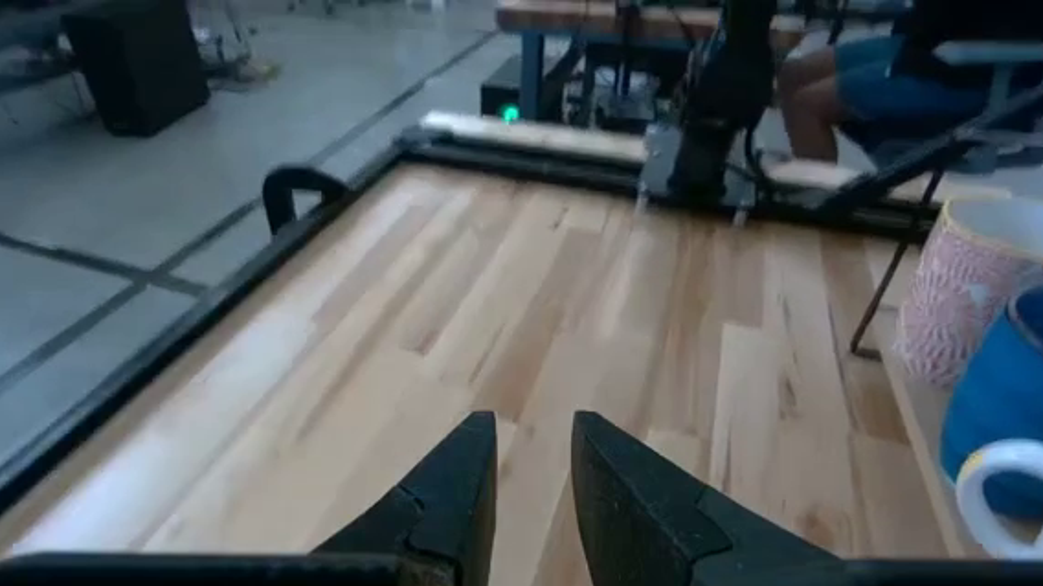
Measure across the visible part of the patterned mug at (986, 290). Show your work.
Actual span ≈ 12.2 cm
Endpoints: (949, 386), (1022, 199)
Span in the image = √((1022 - 949)² + (386 - 199)²) = 201 px
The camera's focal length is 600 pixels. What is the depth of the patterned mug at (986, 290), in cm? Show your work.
Distance from the camera = focal length · actual span / span in the image = 600 · 12.2 / 201 = 36.4 cm
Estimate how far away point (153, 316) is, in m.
1.90
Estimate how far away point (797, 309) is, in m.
0.53
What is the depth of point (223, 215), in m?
2.44
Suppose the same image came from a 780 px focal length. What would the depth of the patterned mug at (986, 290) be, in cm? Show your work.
Distance from the camera = focal length · actual span / span in the image = 780 · 12.2 / 201 = 47.3 cm
